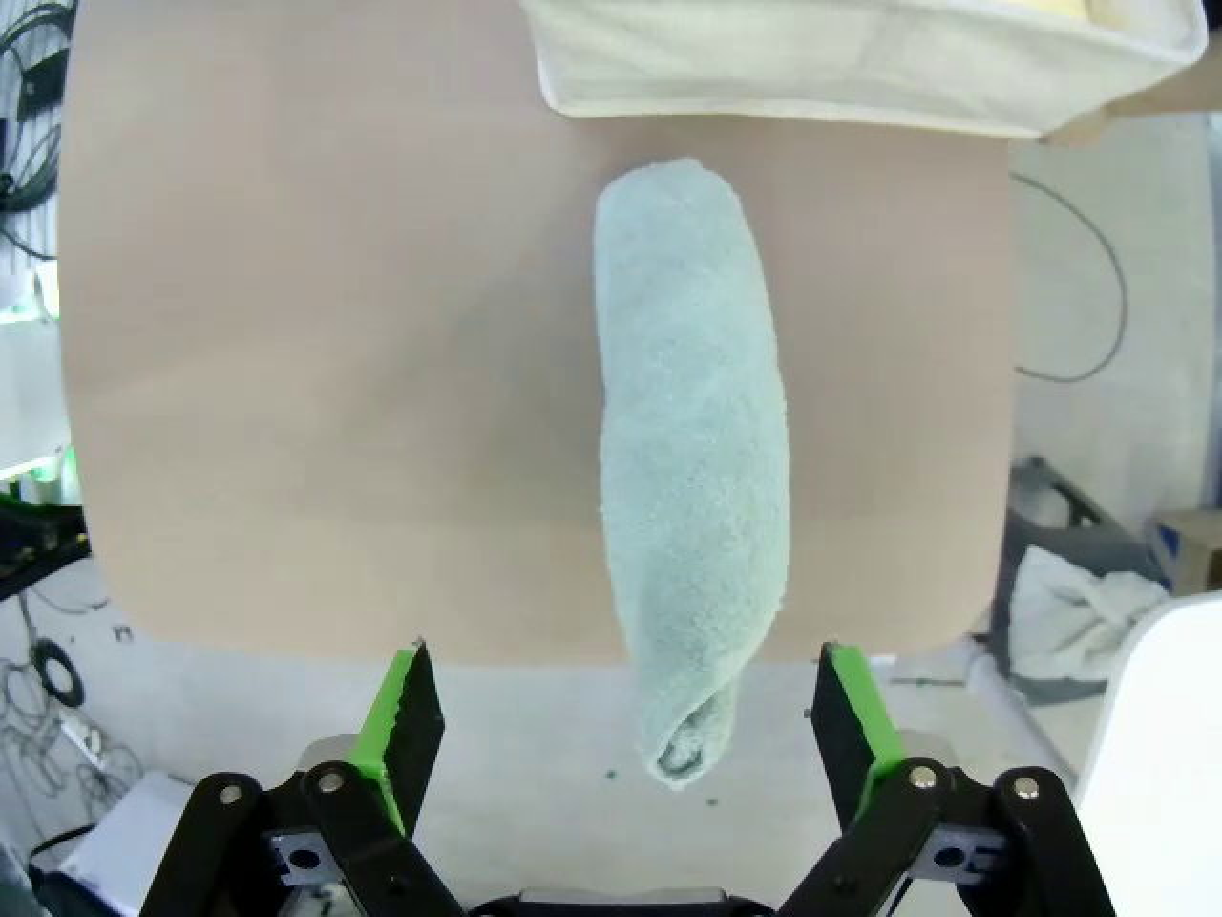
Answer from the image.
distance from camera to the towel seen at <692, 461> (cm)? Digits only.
21.5
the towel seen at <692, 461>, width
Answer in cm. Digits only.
6.7
